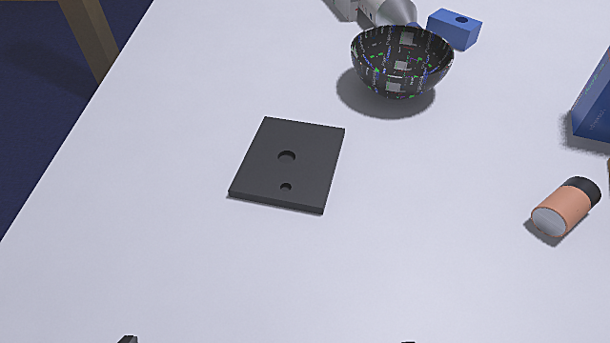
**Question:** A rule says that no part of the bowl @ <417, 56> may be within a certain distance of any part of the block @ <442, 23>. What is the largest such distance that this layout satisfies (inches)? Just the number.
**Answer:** 3.2

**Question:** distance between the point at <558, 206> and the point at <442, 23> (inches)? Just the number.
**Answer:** 13.8

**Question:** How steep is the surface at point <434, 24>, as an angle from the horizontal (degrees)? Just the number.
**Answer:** 89

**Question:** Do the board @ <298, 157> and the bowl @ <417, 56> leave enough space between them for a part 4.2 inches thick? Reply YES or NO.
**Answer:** NO

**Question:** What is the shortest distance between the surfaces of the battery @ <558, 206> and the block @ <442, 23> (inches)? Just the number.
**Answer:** 10.9

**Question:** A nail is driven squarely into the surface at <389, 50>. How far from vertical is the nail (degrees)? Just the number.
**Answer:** 55

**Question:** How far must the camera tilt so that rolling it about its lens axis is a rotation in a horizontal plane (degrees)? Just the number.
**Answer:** 42

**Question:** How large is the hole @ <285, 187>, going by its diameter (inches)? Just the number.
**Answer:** 0.5

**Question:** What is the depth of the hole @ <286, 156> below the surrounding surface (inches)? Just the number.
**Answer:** 0.3

